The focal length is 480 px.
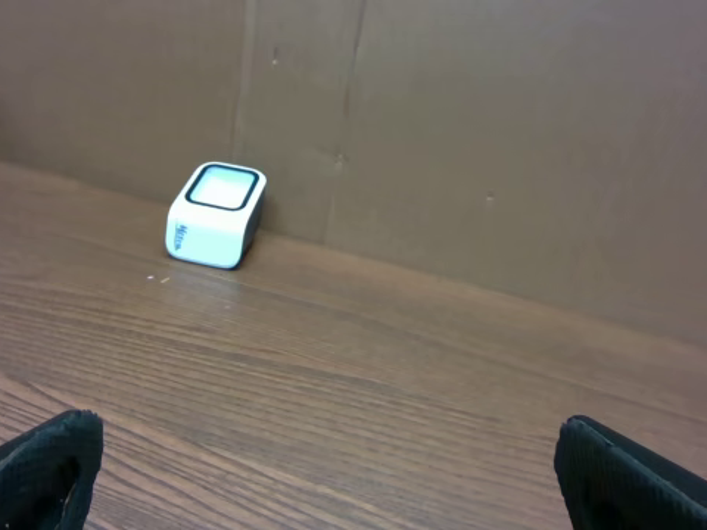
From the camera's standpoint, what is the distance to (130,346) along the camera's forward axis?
38.9 cm

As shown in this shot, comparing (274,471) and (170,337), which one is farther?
(170,337)

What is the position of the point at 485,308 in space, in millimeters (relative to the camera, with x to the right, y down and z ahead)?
(156, 52, 578)

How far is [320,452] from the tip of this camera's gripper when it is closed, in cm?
25.4

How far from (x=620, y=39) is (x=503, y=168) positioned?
172 mm

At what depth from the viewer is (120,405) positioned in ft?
1.09

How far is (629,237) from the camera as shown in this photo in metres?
0.57

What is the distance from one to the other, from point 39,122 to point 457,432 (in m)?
0.74

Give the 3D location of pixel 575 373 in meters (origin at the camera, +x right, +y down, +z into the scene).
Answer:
(0.221, 0.108, 0.487)

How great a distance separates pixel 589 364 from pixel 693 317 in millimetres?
187

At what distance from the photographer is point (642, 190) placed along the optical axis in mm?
552

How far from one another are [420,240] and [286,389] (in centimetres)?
31.7

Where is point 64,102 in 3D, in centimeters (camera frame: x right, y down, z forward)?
(-42.9, -24.2, 68.2)

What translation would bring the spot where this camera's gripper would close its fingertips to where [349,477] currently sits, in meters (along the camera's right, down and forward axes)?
(0.002, 0.106, 0.220)

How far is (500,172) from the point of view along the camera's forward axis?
1.902 ft

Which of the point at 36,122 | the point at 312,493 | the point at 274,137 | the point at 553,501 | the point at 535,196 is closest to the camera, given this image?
the point at 312,493

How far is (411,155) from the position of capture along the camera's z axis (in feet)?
1.95

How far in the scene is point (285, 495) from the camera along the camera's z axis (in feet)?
0.96

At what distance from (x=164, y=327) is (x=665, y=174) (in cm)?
55.1

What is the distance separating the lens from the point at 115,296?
0.45m

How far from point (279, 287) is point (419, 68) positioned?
0.30 metres

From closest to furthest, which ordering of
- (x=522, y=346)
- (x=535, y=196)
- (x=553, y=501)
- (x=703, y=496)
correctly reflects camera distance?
(x=703, y=496) → (x=553, y=501) → (x=522, y=346) → (x=535, y=196)

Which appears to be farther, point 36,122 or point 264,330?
point 36,122

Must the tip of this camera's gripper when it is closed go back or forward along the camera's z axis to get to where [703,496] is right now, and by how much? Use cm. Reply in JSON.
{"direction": "back", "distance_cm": 3.1}

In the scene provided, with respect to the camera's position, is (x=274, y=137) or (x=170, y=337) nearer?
(x=170, y=337)

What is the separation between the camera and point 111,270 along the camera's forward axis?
492 millimetres

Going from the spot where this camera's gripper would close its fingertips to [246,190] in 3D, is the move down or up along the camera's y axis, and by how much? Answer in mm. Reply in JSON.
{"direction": "up", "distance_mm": 124}
